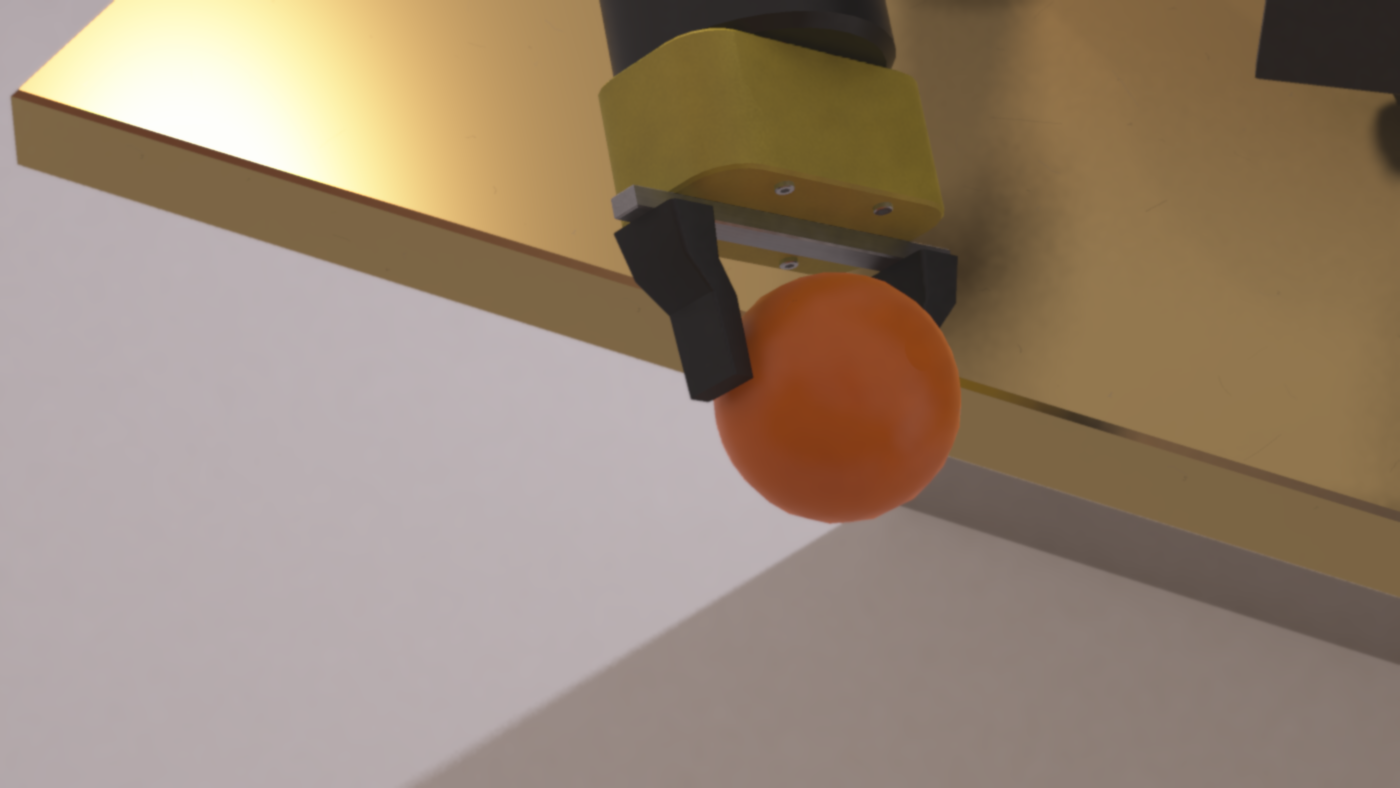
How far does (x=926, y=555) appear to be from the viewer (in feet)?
7.565

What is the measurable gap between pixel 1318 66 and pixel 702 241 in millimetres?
238

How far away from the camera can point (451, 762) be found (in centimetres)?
215.1

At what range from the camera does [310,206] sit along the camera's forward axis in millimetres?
1130

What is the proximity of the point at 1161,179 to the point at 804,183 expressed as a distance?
0.881 feet

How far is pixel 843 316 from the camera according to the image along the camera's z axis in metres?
0.877

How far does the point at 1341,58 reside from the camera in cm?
103.3

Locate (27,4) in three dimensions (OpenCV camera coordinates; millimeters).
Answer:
(-496, -287, 2750)

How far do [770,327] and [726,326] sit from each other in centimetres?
1.1

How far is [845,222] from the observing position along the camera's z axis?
36.44 inches

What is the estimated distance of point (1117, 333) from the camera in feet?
3.542

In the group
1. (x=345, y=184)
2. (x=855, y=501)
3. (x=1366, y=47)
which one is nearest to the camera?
(x=855, y=501)

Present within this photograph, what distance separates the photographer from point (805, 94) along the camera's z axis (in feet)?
2.974

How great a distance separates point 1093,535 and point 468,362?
1.426 feet

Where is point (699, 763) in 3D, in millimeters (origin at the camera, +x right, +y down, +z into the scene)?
(0, 214, 2157)

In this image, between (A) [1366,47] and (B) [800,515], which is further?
(A) [1366,47]

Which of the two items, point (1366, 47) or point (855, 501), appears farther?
point (1366, 47)

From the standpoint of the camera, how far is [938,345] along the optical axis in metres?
0.890

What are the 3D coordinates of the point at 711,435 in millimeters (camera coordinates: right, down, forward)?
(7, 27, 2389)

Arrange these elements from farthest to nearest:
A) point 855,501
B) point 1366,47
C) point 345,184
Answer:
point 345,184
point 1366,47
point 855,501

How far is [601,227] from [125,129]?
15.4 centimetres

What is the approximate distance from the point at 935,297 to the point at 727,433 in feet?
0.252
